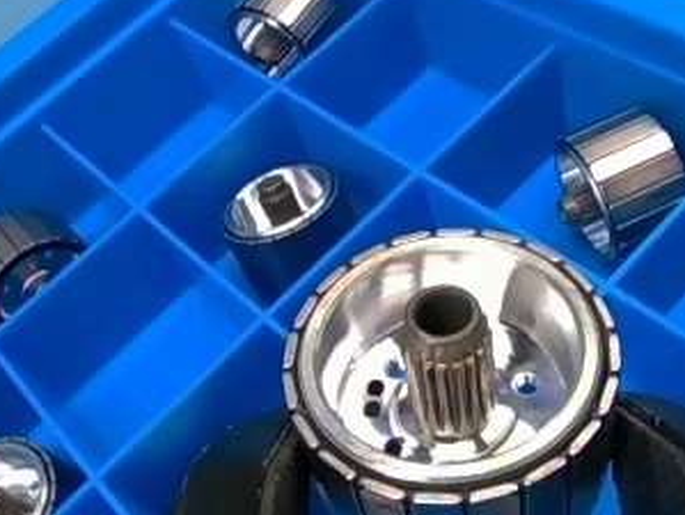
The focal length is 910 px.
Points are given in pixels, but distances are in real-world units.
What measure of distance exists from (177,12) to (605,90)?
0.136 meters

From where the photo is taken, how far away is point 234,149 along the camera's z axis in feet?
0.856

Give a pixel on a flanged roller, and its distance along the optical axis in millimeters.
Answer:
(450, 376), 96 millimeters

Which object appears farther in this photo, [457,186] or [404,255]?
[457,186]

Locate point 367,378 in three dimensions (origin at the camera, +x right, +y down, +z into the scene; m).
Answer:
(0.003, 0.014, 0.107)

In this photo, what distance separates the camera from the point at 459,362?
9.5cm

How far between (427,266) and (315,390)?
0.022 m

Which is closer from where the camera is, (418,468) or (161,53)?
(418,468)

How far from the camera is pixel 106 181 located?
0.899 feet

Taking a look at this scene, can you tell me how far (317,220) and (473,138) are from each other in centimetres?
4.7

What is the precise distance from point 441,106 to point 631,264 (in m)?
0.109

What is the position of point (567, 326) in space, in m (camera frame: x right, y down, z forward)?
(0.026, 0.008, 0.103)

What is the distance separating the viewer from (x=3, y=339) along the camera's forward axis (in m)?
0.236

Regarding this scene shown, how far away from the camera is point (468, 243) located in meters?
0.113

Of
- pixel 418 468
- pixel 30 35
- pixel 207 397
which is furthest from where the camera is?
pixel 30 35

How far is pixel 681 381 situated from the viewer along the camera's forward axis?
0.196 m

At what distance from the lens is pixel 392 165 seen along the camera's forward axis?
0.778ft

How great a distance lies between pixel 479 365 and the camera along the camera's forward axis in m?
0.097
